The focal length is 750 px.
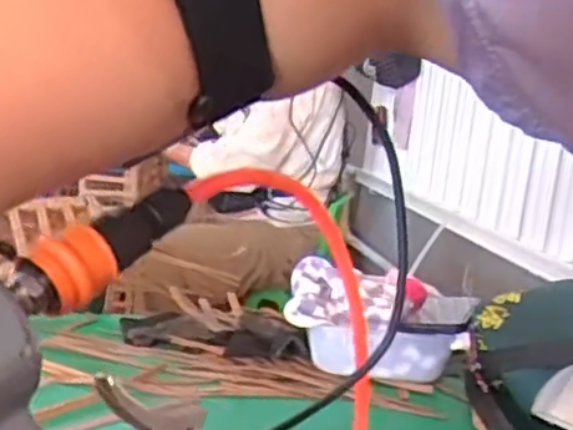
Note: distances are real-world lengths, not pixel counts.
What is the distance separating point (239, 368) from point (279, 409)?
9.0 centimetres

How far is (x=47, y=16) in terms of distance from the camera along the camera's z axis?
0.671 ft

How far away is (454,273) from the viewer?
1.72 meters

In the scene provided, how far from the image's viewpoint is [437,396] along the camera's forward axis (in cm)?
87.5

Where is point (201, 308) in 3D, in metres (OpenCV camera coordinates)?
(-0.128, 0.142, 1.157)

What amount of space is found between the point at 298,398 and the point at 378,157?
3.586 feet

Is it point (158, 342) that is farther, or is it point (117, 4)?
point (158, 342)

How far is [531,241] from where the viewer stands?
63.83 inches

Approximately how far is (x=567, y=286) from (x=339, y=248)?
0.49 m

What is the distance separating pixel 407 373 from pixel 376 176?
1086mm

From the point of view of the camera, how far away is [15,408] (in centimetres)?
23.1

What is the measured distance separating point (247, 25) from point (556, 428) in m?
0.67

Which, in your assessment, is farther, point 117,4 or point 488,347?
point 488,347

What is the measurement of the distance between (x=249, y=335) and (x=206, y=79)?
765mm

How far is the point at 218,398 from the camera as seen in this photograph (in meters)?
0.85

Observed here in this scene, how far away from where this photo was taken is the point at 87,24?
208mm

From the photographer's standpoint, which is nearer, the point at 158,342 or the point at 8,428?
the point at 8,428

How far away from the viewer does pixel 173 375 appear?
0.90m

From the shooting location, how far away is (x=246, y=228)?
1896 mm

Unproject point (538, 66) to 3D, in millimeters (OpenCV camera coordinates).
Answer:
(76, -45, 222)

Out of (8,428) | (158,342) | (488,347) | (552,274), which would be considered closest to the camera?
(8,428)

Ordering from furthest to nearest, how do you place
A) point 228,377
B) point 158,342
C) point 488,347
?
point 158,342, point 228,377, point 488,347

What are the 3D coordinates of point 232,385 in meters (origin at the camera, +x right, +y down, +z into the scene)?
(-0.061, 0.195, 0.869)
